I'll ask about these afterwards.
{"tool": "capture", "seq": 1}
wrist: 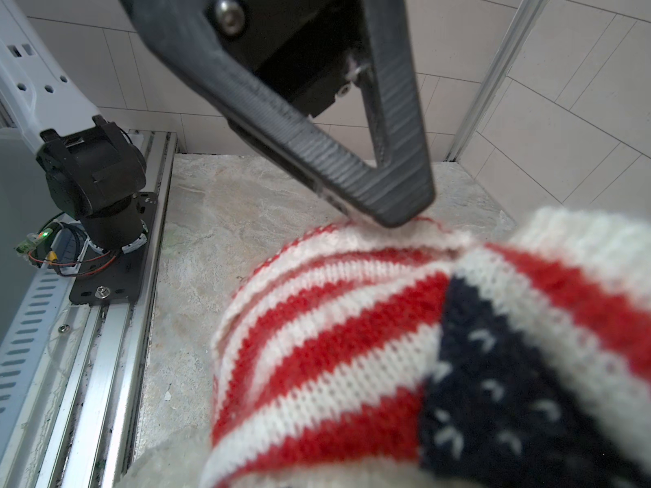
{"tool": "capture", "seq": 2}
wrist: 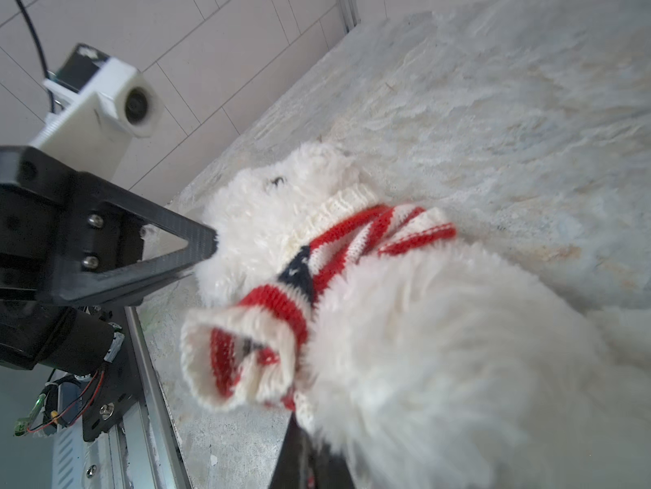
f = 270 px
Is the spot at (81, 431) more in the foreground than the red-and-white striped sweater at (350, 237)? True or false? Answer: False
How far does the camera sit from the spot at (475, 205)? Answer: Approx. 268 mm
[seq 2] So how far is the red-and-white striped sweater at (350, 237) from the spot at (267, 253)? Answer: Approx. 45 mm
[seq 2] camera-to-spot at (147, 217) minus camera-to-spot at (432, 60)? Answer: Approx. -306 mm
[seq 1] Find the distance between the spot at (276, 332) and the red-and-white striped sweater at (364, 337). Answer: Approx. 22 mm
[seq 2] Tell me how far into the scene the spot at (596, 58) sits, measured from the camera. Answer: Approx. 322 mm
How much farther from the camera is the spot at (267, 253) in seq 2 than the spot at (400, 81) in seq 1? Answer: 59 mm
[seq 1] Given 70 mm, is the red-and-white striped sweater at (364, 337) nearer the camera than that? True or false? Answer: True
